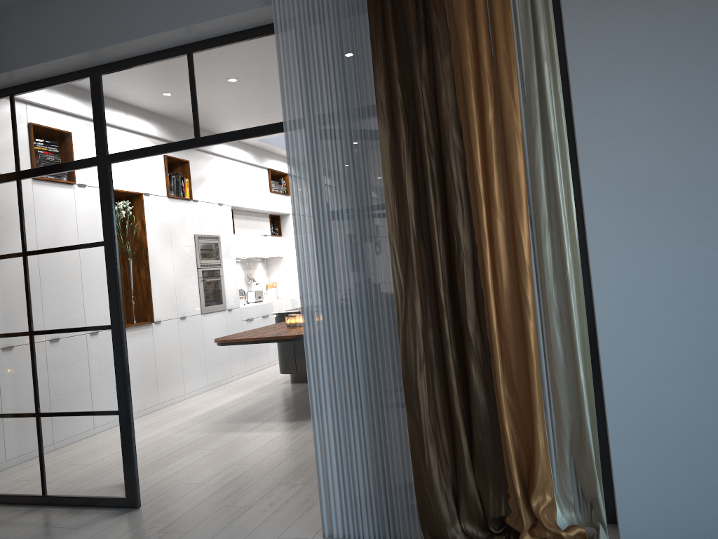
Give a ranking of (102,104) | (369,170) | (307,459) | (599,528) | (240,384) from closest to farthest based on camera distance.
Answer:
(599,528) < (369,170) < (102,104) < (307,459) < (240,384)

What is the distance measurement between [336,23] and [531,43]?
946 mm

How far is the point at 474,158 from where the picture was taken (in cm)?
275

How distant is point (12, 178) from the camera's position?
4.04 meters

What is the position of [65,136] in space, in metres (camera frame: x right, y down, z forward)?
(-1.85, -0.73, 3.91)

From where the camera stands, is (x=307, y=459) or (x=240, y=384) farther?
(x=240, y=384)

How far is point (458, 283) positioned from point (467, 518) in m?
1.02

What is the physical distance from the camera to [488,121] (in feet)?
9.09

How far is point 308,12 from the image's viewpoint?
3.11 metres

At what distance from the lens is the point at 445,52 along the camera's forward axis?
284 centimetres

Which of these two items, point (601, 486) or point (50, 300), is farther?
point (50, 300)

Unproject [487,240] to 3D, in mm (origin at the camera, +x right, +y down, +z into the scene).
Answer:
(564, -56, 2725)

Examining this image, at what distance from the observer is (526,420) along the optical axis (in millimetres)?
2704

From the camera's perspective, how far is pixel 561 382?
268 cm

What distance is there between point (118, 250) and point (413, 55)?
215cm

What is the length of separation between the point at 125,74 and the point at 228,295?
4975 mm

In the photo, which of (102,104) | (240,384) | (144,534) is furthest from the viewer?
(240,384)

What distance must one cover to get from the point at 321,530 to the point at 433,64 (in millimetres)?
2346

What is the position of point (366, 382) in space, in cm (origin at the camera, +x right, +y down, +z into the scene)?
(4, 63, 303)

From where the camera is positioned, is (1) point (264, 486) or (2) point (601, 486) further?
(1) point (264, 486)

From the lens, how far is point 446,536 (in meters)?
2.68

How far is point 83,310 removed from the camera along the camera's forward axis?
3872 mm

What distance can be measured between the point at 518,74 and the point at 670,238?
963 millimetres
